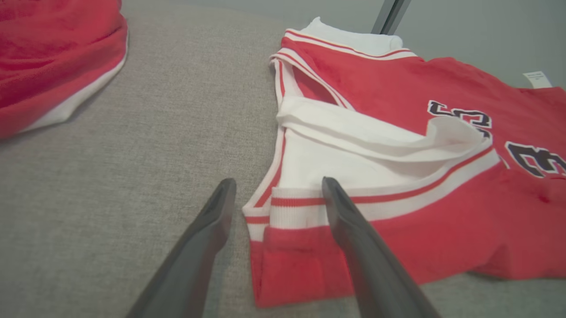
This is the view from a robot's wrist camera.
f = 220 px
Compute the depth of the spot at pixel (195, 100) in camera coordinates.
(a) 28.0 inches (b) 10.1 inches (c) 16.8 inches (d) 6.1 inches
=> d
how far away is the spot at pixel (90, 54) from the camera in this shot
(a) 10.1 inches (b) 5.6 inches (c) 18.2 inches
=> b
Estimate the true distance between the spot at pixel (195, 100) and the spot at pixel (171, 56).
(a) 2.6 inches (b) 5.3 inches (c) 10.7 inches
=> a
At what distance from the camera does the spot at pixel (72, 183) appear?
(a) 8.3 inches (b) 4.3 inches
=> b
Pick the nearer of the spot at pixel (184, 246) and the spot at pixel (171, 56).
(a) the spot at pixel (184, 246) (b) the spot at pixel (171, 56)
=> a
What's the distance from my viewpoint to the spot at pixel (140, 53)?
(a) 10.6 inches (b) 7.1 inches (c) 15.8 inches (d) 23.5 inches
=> b
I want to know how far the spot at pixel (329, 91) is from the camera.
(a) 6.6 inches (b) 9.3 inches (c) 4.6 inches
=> a
